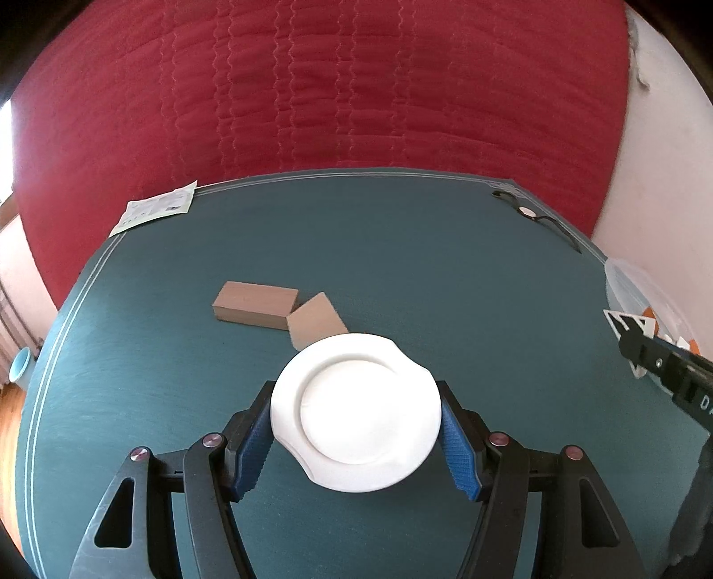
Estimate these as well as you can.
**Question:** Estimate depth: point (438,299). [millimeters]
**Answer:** 212 mm

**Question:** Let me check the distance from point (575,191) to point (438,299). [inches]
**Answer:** 28.6 in

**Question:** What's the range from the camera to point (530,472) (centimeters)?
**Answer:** 6.2 cm

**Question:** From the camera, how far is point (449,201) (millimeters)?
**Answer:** 355 mm

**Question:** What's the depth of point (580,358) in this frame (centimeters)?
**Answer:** 17.4 cm

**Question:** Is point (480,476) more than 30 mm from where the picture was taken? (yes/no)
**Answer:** yes

